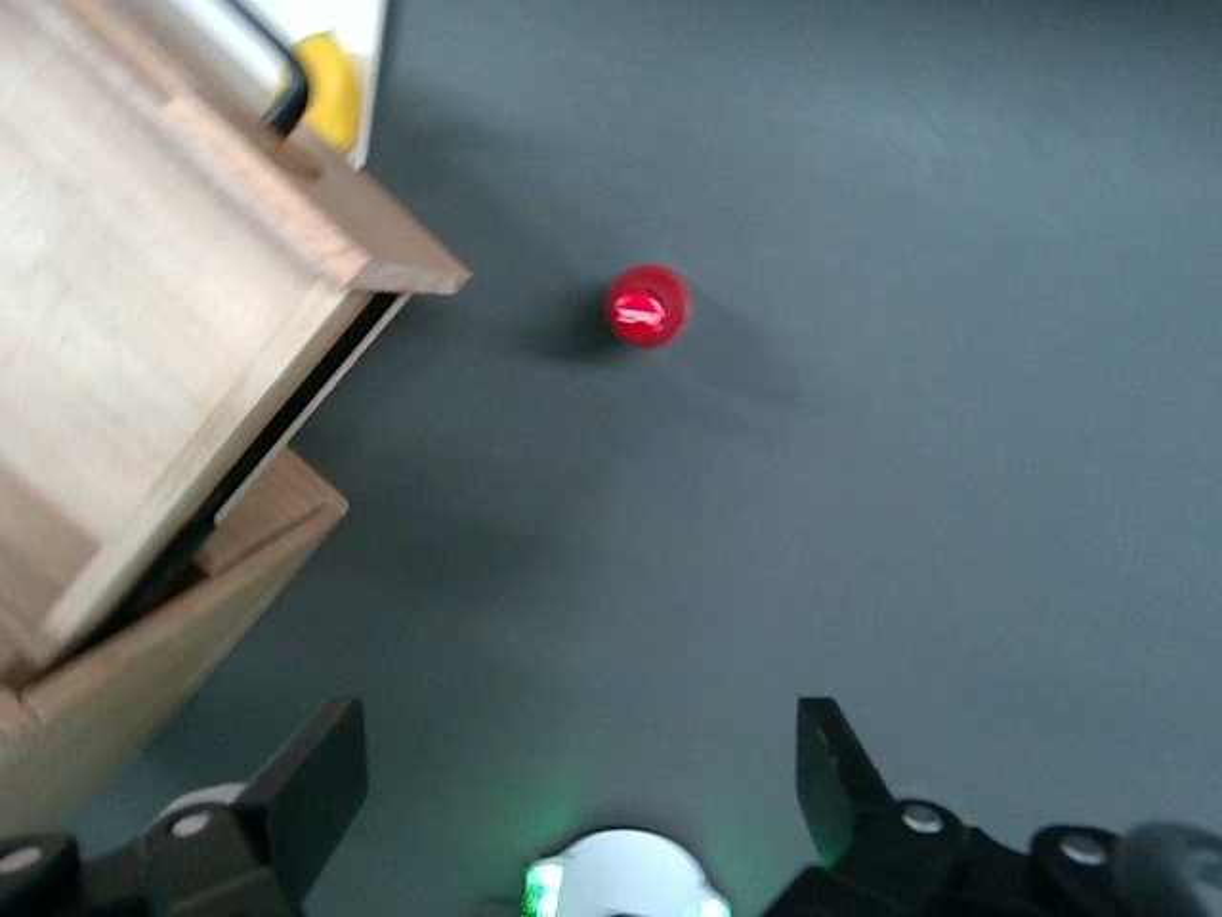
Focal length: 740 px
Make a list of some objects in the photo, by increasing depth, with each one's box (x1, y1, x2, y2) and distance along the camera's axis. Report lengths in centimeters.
- wooden drawer cabinet: [0, 0, 466, 821]; 33.5 cm
- yellow banana: [292, 32, 361, 153]; 50.9 cm

